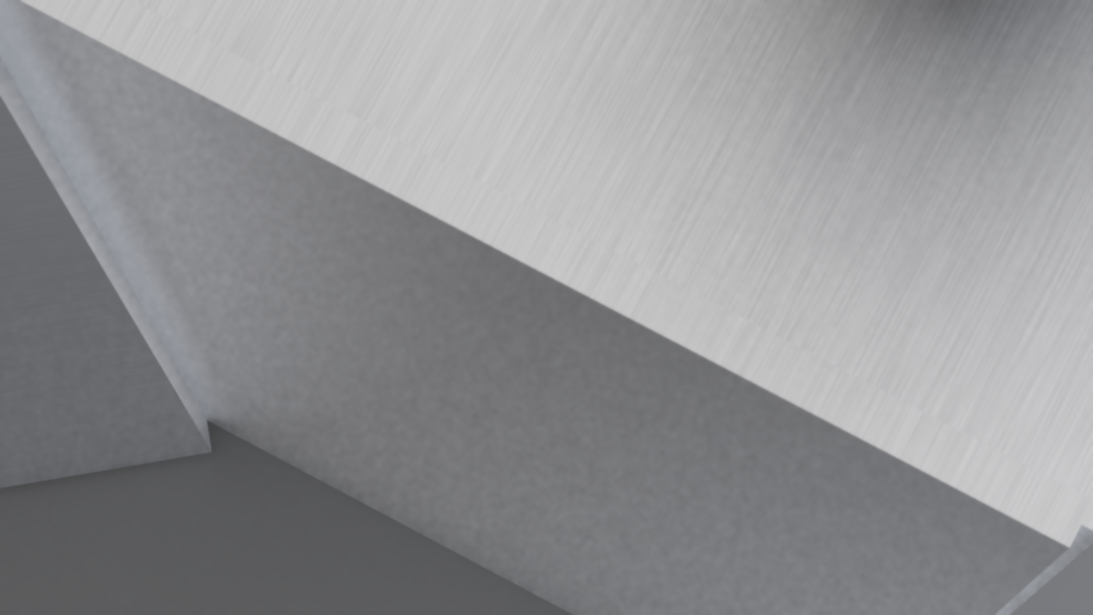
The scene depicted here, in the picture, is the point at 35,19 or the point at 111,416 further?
the point at 111,416

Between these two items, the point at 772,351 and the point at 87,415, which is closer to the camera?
the point at 772,351

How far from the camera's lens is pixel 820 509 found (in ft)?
2.018

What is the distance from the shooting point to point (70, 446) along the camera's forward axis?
0.930 meters

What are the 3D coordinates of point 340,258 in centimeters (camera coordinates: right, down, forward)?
(-3.7, -0.9, 62.6)

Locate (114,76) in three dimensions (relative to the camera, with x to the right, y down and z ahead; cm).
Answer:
(-7.1, -3.8, 57.3)

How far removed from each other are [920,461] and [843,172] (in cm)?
4.7

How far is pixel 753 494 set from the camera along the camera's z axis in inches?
25.05

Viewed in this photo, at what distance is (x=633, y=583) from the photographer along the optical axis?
2.759ft

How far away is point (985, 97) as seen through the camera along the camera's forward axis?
551mm

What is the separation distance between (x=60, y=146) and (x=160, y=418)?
0.255m

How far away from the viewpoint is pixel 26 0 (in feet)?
1.815

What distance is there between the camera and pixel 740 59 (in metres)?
0.552

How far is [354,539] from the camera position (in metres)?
0.975

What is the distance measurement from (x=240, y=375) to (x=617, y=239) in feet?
1.044

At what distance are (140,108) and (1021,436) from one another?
0.158 m

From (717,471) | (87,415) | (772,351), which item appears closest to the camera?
(772,351)

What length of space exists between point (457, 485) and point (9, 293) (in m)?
0.139

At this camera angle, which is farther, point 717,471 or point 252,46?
point 717,471

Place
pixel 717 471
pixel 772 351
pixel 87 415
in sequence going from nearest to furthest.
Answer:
pixel 772 351 < pixel 717 471 < pixel 87 415

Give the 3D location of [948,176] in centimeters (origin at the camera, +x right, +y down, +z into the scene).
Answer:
(6.3, -2.0, 54.8)

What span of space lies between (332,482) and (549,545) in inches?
5.08

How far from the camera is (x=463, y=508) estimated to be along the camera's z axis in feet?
2.864
